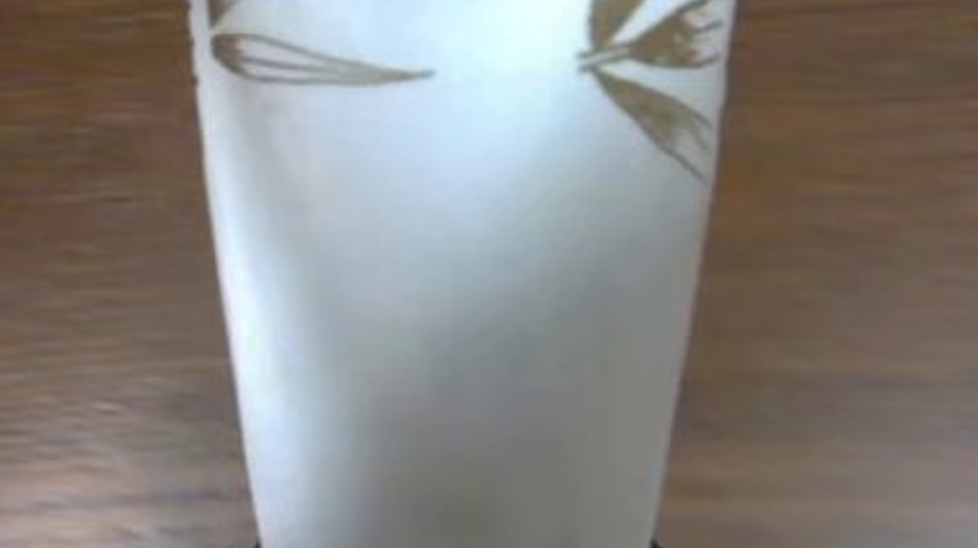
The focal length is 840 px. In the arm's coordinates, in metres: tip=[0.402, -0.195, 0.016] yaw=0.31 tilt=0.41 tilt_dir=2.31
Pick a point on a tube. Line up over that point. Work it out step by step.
Tube: at (420, 197)
Spot straight below the gripper: (485, 417)
Gap right in the image ~ 0.001 m
Gap up in the image ~ 0.035 m
Image right, in the arm's axes = (cos(yaw), sin(yaw)) = (cos(0.31), sin(0.31)) = (0.952, 0.305)
Image up, in the arm's axes = (-sin(yaw), cos(yaw)) = (-0.305, 0.952)
Move = gap right * image right + gap up * image up = 0.001 * (0.952, 0.305) + 0.035 * (-0.305, 0.952) = (-0.010, 0.034) m
Goal = tip + move = (0.402, -0.195) + (-0.010, 0.034) = (0.392, -0.161) m
Length of the move = sqrt((-0.010)**2 + 0.034**2) = 0.035 m
Lined up before moving (within 0.02 m)? 0.035 >= 0.02, so no
